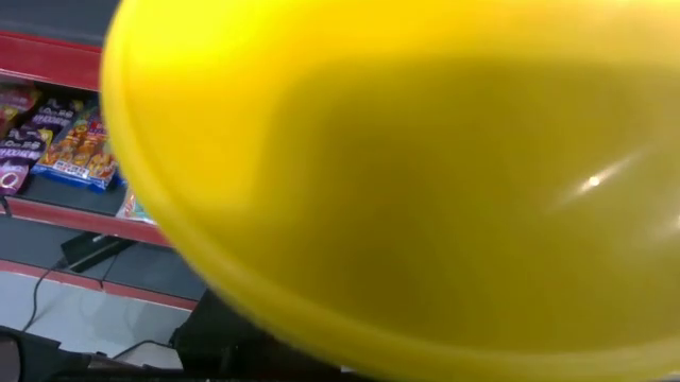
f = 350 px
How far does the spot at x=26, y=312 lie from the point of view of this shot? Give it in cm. approximately 107.7 centimeters
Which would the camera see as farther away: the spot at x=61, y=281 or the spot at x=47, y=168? the spot at x=61, y=281
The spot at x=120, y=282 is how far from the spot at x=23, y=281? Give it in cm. approximately 36.5 centimeters
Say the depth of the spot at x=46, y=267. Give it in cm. approximately 103.5 centimeters
